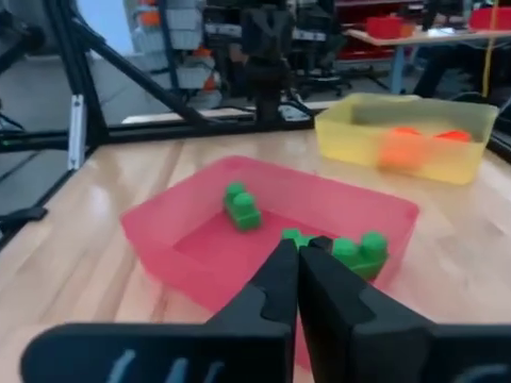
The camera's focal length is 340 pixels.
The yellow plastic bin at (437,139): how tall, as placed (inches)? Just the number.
2.5

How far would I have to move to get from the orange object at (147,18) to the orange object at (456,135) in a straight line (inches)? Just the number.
115.7

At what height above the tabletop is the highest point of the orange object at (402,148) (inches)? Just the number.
2.4

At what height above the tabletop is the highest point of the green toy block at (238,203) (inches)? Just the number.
1.6

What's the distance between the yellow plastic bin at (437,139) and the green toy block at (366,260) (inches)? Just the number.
9.4

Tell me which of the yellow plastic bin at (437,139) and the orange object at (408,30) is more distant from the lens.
orange object

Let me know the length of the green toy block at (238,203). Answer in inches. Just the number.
2.6

